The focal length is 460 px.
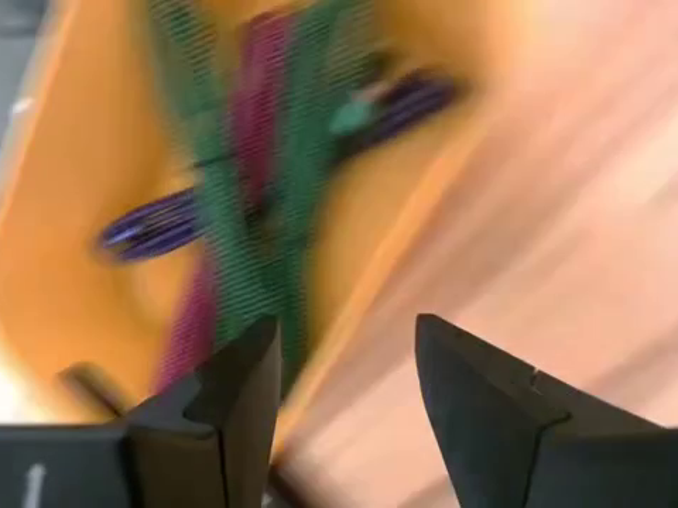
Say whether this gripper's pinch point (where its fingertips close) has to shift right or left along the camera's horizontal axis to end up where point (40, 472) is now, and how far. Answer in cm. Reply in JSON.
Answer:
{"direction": "left", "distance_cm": 2.7}

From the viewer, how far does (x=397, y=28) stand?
0.194 meters

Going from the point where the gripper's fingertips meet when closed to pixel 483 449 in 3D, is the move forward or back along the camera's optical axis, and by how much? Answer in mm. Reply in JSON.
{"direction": "back", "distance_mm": 34}

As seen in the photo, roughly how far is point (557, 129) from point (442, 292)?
77mm

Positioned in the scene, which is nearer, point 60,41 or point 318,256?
point 60,41

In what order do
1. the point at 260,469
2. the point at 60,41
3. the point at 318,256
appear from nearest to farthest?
the point at 260,469 → the point at 60,41 → the point at 318,256

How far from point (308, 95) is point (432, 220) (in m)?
0.073

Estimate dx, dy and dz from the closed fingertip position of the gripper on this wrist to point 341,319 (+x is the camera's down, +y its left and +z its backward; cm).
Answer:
(0.3, 0.3, -5.1)

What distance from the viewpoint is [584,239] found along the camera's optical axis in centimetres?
17.9

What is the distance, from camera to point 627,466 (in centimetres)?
4.7

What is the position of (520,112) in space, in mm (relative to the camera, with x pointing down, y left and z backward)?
(-55, -70, -183)

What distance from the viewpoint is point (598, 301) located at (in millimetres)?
179

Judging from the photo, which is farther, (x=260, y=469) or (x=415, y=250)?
(x=415, y=250)

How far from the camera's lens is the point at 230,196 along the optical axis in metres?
0.181

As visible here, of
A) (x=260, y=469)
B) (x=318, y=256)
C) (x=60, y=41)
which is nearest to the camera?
(x=260, y=469)

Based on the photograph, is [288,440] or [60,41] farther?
[288,440]

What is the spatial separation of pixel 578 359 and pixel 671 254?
0.164ft

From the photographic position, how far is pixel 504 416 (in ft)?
0.226

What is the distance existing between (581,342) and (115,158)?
21.0 cm

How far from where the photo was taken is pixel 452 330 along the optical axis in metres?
0.096

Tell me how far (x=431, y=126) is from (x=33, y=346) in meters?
0.193

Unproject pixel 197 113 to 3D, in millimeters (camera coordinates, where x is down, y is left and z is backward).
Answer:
(-55, 55, -174)

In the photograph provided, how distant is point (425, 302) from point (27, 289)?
0.580ft

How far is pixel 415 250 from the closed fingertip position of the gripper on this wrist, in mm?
97

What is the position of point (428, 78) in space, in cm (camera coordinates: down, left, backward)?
(-6.9, -3.5, -18.2)

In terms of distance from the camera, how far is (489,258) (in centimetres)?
19.0

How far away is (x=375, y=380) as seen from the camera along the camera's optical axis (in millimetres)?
210
